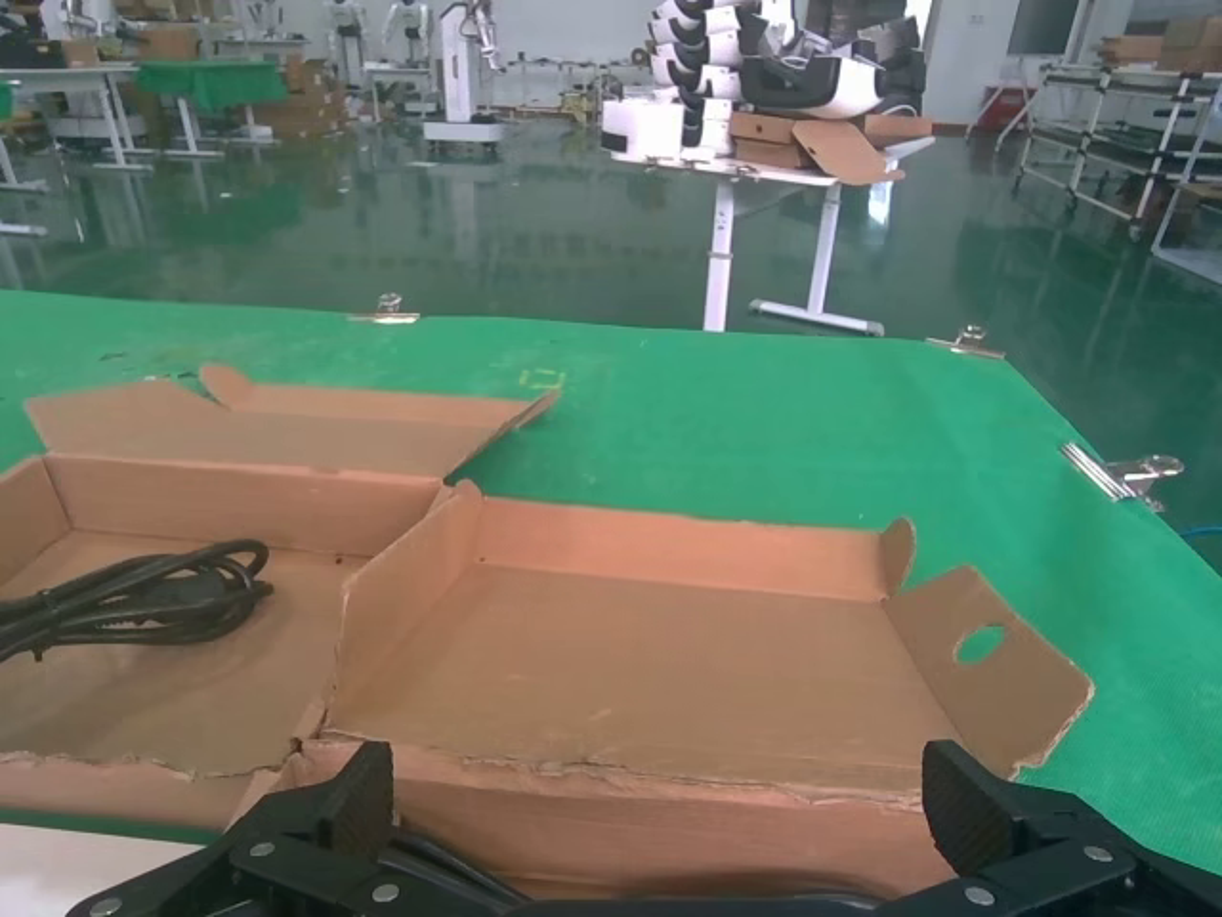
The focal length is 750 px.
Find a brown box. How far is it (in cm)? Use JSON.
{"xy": [621, 702], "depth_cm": 31.5}
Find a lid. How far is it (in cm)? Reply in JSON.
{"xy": [146, 421], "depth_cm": 48.9}
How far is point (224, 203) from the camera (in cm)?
371.5
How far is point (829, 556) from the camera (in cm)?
39.6
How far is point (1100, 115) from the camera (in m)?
4.01
